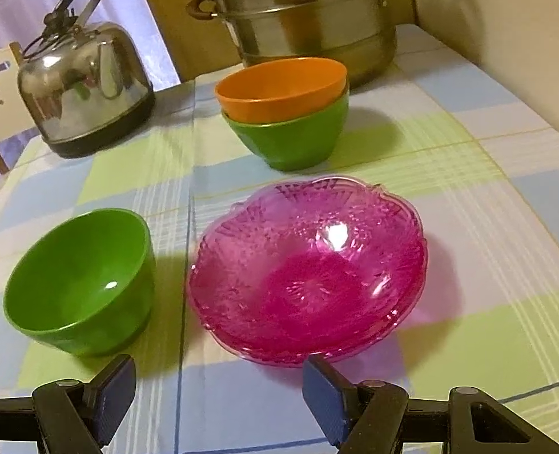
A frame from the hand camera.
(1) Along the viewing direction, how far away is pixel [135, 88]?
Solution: around 66.1 centimetres
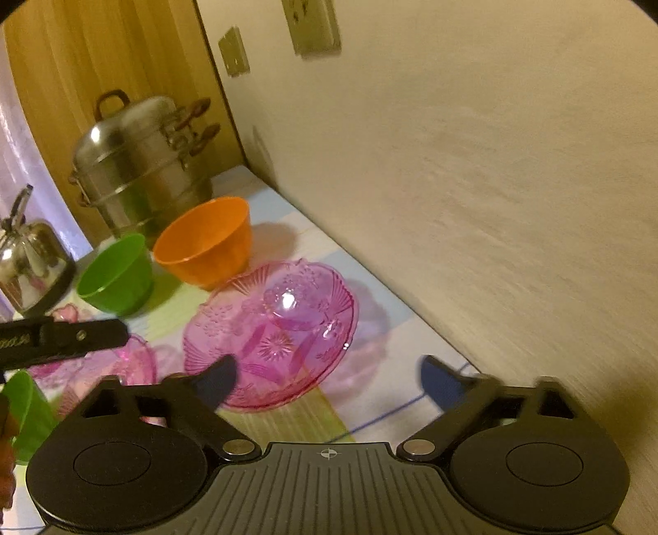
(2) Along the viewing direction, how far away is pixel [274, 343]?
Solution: around 31.3 centimetres
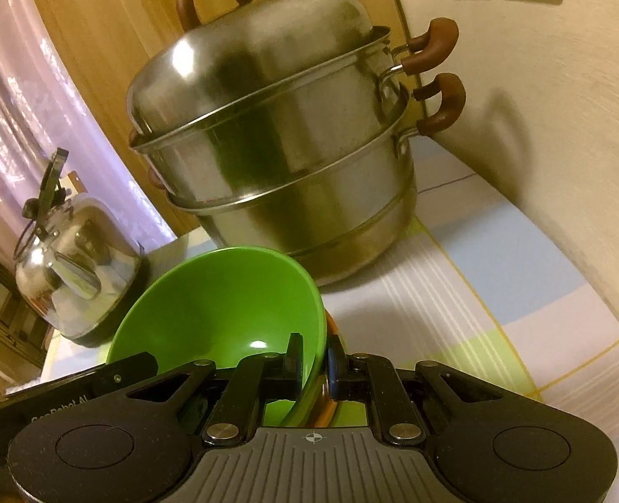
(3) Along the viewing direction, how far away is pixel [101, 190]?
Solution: around 123.5 centimetres
